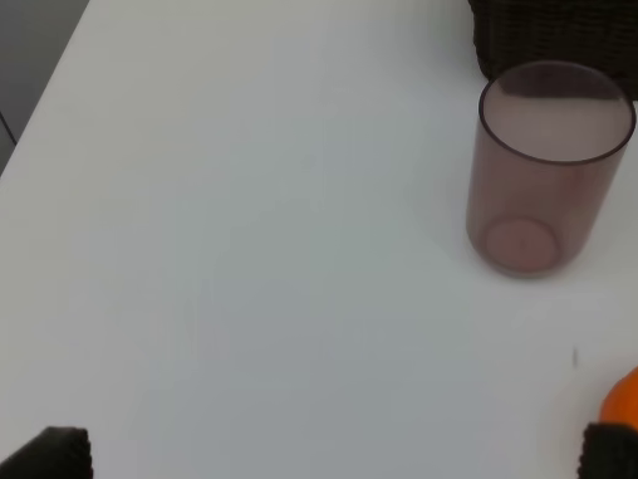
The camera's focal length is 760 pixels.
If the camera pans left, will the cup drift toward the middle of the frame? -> no
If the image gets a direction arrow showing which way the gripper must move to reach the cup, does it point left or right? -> right
